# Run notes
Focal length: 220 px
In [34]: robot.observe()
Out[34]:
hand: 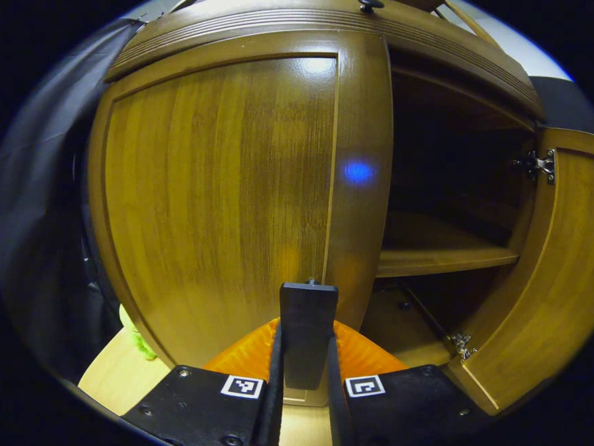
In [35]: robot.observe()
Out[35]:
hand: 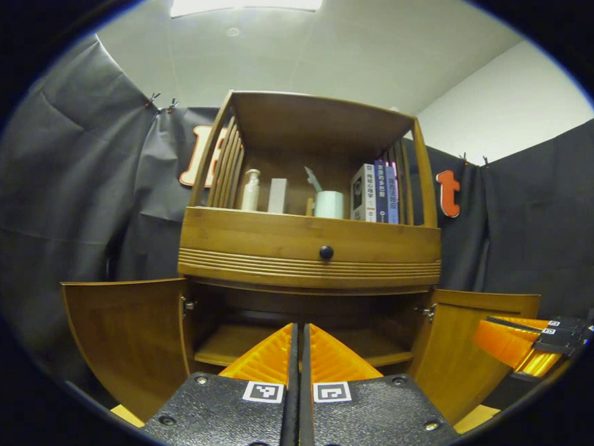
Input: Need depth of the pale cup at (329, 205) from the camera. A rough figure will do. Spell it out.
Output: fifty-nine centimetres
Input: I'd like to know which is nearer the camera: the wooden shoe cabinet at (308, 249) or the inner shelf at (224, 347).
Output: the wooden shoe cabinet
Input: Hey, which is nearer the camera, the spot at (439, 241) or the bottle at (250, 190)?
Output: the spot at (439, 241)
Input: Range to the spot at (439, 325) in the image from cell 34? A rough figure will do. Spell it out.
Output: thirty-two centimetres
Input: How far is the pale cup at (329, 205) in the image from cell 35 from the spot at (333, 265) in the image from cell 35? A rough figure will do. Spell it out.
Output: twenty-six centimetres
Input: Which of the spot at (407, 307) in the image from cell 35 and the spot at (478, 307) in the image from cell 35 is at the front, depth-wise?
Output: the spot at (478, 307) in the image from cell 35
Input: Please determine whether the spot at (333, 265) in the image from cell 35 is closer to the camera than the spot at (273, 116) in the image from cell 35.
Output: yep
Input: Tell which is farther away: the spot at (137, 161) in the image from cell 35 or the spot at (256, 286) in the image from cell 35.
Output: the spot at (137, 161) in the image from cell 35
